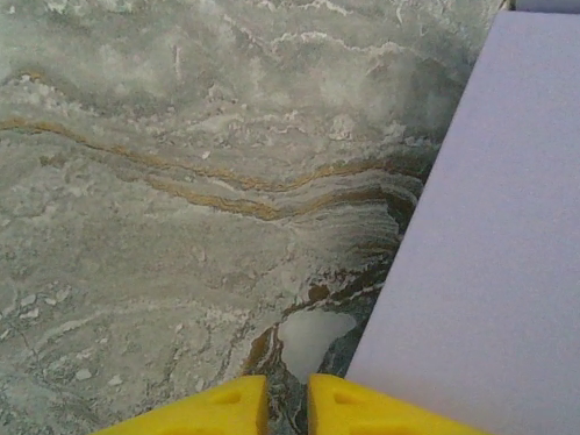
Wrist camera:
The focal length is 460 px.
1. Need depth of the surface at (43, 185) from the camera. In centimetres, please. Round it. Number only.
9
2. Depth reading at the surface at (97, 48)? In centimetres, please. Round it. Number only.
9
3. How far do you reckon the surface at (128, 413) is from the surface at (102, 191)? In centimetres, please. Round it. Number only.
5
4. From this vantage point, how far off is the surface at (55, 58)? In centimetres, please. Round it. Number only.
9
